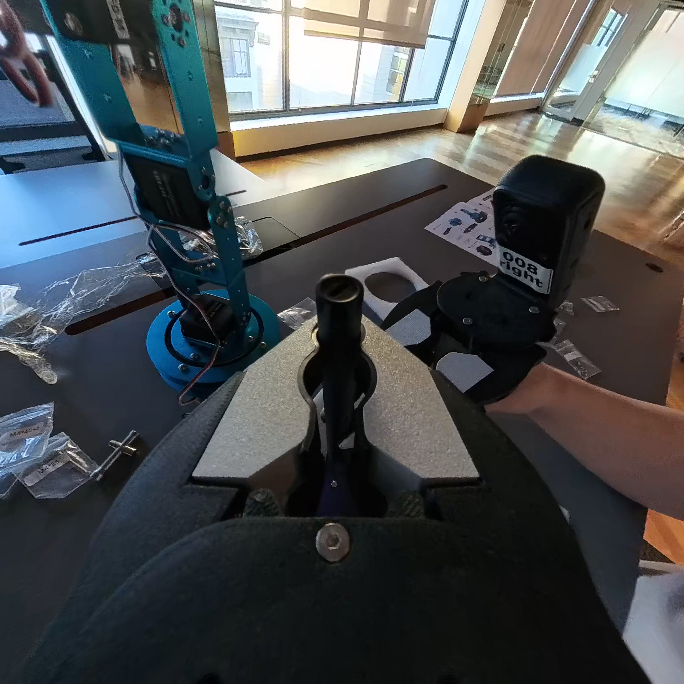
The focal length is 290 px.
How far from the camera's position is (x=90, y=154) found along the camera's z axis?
1.657m

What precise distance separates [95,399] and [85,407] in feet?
0.034

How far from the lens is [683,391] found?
1.905 metres

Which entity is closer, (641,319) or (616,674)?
(616,674)

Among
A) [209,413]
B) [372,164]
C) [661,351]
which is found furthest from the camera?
[372,164]

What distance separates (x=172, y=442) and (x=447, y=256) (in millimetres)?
595

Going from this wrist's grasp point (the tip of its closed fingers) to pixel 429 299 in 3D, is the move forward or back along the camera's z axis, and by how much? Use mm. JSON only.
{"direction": "forward", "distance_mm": 61}

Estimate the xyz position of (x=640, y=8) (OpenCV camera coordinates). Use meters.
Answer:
(5.056, -5.648, 4.863)

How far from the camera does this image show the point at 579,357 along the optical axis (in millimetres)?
437

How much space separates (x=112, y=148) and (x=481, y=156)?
5.063 m

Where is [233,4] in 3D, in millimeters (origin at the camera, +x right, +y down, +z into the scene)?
(-1001, -3106, 2641)

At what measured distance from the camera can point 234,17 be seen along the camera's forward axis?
2.713m

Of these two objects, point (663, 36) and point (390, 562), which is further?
point (663, 36)

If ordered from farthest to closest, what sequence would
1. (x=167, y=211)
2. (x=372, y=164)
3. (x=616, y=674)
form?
(x=372, y=164), (x=167, y=211), (x=616, y=674)

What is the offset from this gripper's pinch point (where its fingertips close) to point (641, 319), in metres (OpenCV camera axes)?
(0.549, -0.027, 0.373)

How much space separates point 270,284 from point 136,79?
2755 mm

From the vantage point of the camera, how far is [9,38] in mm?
94

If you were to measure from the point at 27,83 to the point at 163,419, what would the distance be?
264 millimetres

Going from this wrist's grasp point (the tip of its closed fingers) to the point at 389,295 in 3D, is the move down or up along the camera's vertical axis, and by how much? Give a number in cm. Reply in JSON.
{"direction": "up", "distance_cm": 6.3}

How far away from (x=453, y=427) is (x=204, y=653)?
0.209ft

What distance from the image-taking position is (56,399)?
0.291 meters

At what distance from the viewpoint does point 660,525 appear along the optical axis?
1.288m

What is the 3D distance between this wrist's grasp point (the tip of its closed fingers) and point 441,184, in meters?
0.855

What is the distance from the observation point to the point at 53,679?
0.038m

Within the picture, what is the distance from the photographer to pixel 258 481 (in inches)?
2.53

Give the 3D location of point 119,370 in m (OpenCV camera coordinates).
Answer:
(-0.249, 0.032, 0.322)

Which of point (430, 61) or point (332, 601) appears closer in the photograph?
point (332, 601)
